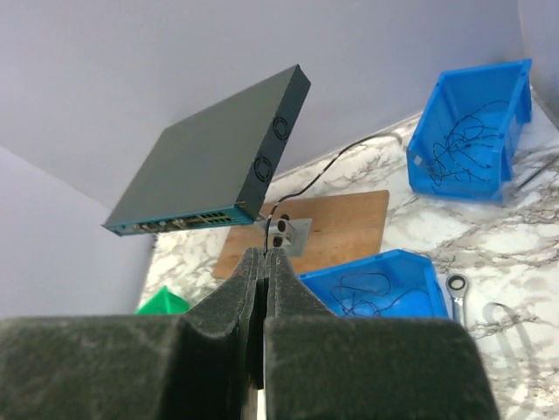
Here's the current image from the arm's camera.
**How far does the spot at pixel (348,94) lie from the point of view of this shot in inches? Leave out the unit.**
31.2

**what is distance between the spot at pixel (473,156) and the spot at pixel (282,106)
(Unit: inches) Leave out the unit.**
15.5

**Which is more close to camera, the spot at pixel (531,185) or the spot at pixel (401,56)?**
spot at pixel (531,185)

